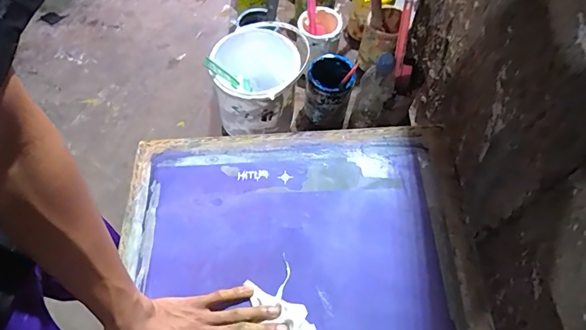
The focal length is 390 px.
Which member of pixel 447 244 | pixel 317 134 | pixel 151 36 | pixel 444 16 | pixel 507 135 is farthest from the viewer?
pixel 151 36

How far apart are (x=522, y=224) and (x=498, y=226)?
87 mm

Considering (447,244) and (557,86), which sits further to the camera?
(557,86)

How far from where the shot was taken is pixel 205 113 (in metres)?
1.696

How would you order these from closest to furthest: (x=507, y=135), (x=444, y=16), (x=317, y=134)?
(x=317, y=134) < (x=507, y=135) < (x=444, y=16)

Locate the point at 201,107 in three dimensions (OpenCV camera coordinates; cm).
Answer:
(-40.0, -25.0, 170.5)

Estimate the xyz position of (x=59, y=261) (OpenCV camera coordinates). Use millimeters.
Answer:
(-213, 88, 345)

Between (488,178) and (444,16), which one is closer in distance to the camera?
(488,178)

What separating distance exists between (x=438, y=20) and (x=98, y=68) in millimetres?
1469

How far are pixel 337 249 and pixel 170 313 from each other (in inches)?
8.62

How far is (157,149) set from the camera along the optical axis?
1.922ft

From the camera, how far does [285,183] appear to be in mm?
552

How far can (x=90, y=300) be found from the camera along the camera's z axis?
383mm

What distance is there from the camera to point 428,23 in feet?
4.045

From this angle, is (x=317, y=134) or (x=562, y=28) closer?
(x=317, y=134)

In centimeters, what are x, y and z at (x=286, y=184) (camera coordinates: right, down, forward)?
(-1.0, 2.7, 55.1)

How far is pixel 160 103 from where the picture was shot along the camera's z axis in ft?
5.442

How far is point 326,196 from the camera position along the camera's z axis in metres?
0.539

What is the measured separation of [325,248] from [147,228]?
241 mm

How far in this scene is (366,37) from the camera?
0.986m

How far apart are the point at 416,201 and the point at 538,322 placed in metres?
0.358

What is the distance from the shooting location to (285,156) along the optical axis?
0.571 metres

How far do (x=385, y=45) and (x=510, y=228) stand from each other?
493 mm
